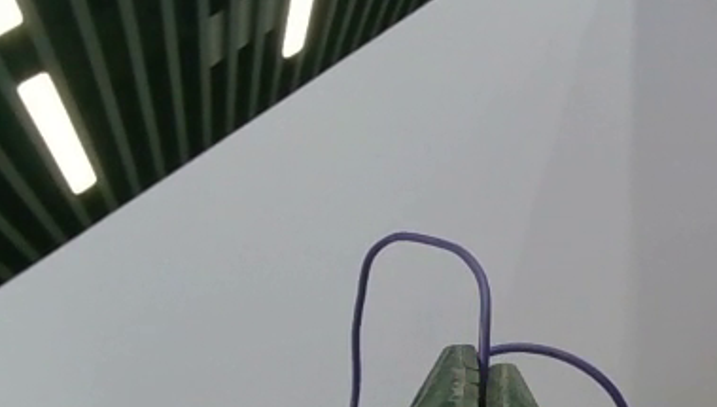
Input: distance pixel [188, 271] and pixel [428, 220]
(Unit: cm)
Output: Somewhere around 25 centimetres.
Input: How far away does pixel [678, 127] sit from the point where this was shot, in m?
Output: Looks like 0.97 metres.
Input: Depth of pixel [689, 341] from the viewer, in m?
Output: Depth: 0.89 metres.
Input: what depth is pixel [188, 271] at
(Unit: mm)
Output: 828 millimetres or so.
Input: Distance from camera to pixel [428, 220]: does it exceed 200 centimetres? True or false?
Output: false
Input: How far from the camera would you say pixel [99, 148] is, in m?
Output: The depth is 3.39 metres.
